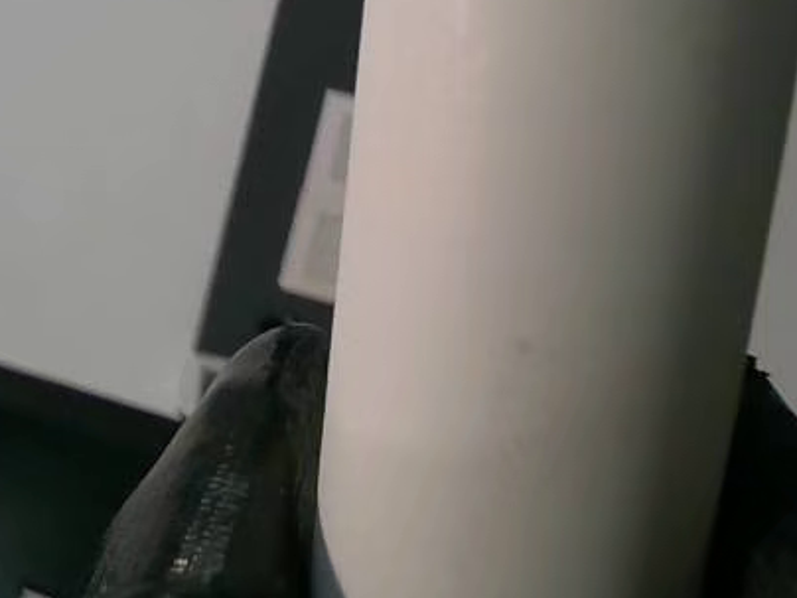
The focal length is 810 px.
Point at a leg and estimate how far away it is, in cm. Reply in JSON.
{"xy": [579, 202], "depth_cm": 5.7}
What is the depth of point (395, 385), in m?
0.061
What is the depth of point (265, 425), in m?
0.069
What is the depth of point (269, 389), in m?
0.072
